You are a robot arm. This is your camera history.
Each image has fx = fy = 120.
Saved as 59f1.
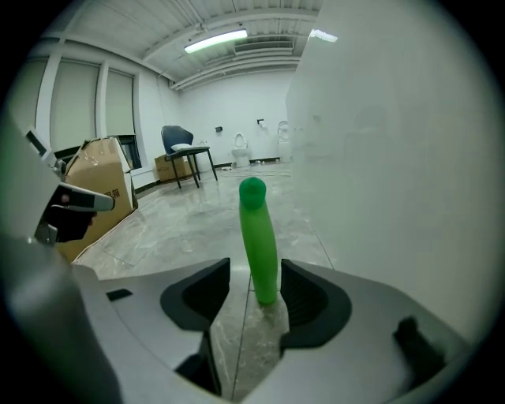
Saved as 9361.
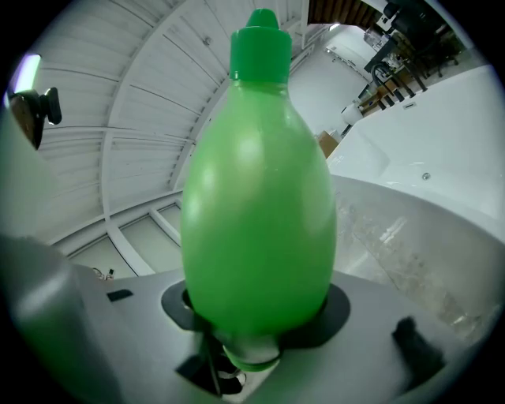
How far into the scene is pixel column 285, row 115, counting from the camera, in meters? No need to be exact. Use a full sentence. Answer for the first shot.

Along the camera's viewing axis, pixel column 285, row 115 is 2.7 meters out.

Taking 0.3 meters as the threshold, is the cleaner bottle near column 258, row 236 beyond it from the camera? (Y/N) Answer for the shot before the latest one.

N.

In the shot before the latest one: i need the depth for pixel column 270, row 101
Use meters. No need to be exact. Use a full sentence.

Pixel column 270, row 101 sits 2.6 meters from the camera.

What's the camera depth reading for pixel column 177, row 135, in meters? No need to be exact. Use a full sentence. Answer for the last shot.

From where the picture was taken, pixel column 177, row 135 is about 2.1 meters away.

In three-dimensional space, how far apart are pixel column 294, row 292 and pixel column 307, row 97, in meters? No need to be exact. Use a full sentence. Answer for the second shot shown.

The direct distance between pixel column 294, row 292 and pixel column 307, row 97 works out to 4.6 meters.

